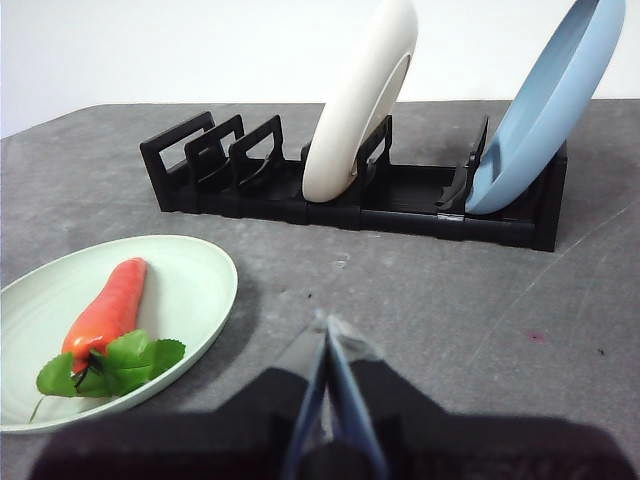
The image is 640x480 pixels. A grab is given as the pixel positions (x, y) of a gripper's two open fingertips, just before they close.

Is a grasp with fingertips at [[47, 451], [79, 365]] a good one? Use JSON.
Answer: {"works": true}

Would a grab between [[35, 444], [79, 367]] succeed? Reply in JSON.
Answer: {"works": true}

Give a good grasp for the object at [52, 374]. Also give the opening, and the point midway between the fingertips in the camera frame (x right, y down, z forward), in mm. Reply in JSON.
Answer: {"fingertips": [[46, 443], [96, 365]], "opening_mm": 52, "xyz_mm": [-142, 91, 252]}

